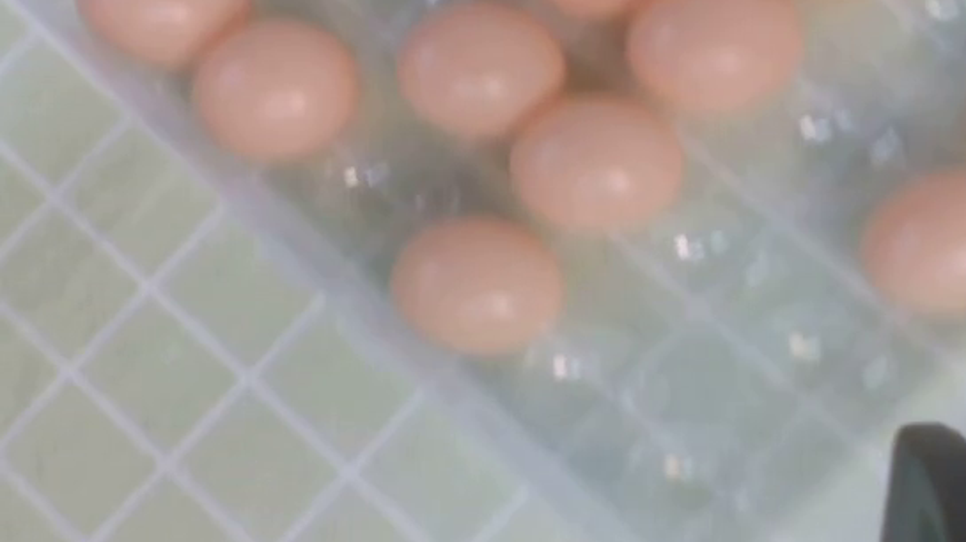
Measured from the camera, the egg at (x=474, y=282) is 32.0 cm away.
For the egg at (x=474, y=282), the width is 5.3 cm.
